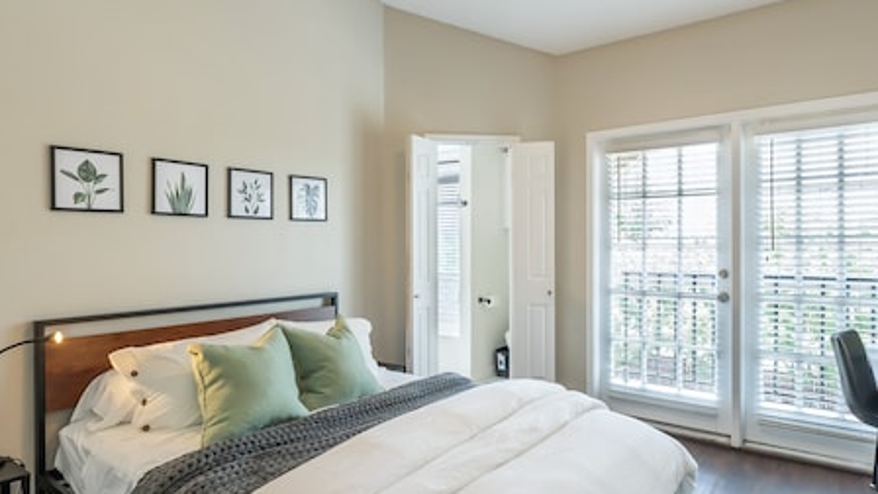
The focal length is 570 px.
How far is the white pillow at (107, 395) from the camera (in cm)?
247.7
